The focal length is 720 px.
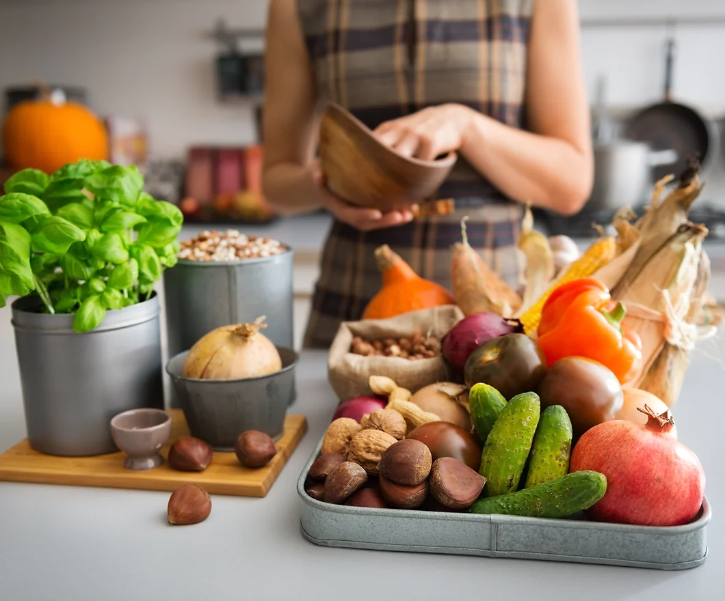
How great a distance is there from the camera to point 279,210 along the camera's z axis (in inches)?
54.2

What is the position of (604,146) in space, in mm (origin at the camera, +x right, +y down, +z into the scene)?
(717, -456, 2119)

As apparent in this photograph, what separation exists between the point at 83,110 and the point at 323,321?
1723 mm

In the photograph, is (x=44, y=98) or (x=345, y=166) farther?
(x=44, y=98)

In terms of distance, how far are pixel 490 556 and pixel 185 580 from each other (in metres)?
0.21

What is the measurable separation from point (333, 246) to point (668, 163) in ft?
4.93

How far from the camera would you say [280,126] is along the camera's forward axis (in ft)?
4.37

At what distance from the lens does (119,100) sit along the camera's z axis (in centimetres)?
277

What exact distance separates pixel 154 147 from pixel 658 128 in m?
1.85

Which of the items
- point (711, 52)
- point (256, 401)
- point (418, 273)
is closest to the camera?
point (256, 401)

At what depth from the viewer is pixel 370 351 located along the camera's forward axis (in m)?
0.76

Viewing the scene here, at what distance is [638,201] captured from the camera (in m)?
2.27

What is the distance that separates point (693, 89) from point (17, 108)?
236 centimetres

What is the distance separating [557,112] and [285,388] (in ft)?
2.41

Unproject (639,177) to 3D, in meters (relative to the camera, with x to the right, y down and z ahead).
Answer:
(0.83, -0.37, 2.14)

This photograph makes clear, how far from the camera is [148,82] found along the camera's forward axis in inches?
108

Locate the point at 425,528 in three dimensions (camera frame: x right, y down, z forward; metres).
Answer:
(0.04, 0.16, 0.50)

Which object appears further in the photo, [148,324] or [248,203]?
[248,203]

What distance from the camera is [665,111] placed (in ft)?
8.05

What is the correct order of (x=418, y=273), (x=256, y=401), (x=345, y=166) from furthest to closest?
(x=418, y=273)
(x=345, y=166)
(x=256, y=401)

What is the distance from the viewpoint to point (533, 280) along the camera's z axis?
2.71 ft

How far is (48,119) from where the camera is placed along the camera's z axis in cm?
246
